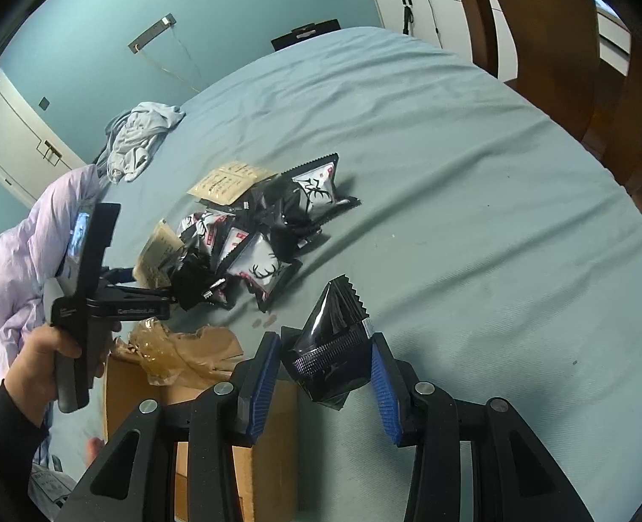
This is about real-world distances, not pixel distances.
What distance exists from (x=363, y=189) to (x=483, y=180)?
0.399ft

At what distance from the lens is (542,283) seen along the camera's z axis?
0.15 meters

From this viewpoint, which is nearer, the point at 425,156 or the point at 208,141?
the point at 425,156

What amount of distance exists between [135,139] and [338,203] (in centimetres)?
64.2

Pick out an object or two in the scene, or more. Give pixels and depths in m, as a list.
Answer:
- cardboard box (256, 460): 0.115 m
- blue-grey bedsheet (472, 197): 0.210 m
- black foil snack packet (330, 349): 0.117 m

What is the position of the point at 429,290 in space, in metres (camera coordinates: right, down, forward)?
(0.081, 0.022, 0.188)

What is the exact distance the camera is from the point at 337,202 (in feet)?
0.81

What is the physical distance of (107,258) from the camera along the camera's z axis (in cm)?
40.2

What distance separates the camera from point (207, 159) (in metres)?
0.40

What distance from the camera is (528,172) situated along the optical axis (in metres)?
0.20

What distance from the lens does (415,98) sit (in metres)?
0.30

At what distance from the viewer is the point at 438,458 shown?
0.05 meters

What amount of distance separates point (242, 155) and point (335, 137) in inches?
5.68

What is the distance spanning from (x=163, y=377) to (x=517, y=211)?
12.85 inches

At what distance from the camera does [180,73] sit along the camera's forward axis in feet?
3.60

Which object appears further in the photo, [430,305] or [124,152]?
[124,152]

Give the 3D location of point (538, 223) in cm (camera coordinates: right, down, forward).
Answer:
(19.3, -3.7, 17.6)

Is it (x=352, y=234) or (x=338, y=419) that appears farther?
(x=352, y=234)
